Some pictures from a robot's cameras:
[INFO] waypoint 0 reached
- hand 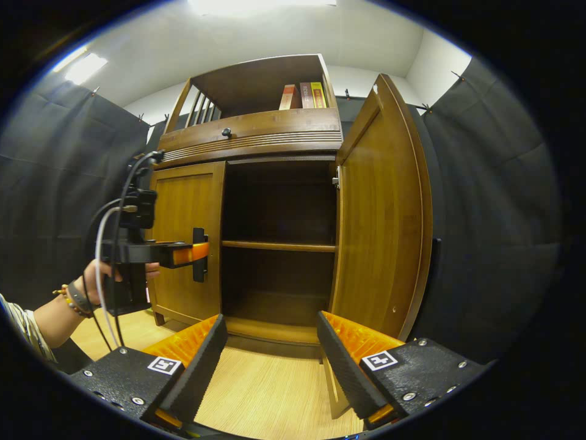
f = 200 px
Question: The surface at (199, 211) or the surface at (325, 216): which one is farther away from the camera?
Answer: surface at (325, 216)

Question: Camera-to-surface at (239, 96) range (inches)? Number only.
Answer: 28.1

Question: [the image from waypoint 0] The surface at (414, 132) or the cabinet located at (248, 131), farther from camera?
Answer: cabinet located at (248, 131)

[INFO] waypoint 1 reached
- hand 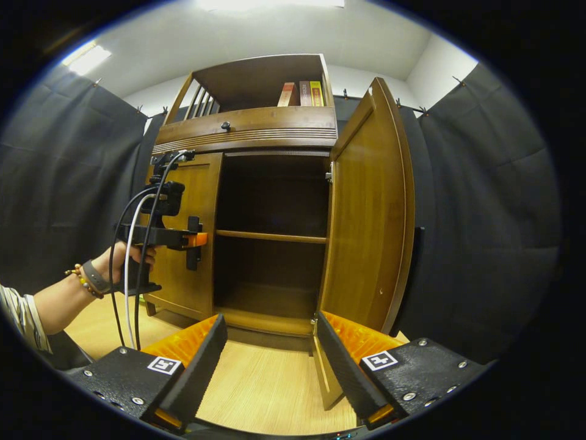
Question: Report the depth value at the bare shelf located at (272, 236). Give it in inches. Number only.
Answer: 17.1

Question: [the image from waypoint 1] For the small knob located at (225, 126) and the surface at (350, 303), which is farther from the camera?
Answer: small knob located at (225, 126)

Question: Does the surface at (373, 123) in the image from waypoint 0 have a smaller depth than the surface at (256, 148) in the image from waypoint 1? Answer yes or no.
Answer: yes

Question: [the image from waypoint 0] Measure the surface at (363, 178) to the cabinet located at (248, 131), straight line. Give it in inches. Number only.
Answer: 13.3

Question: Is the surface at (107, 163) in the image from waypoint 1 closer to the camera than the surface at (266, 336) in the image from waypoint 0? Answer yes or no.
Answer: no

